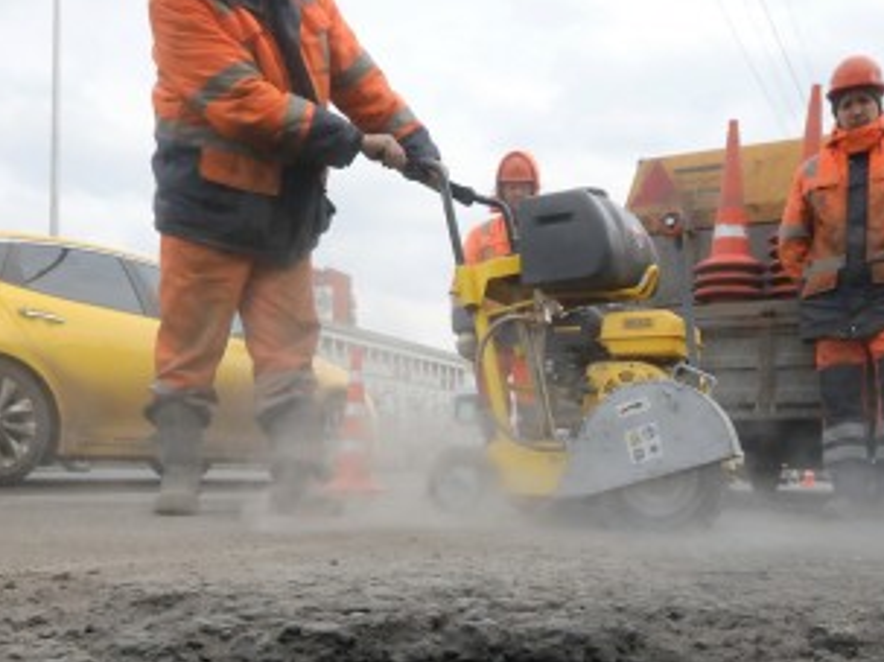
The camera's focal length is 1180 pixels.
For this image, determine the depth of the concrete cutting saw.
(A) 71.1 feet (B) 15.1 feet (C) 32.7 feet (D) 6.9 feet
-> B
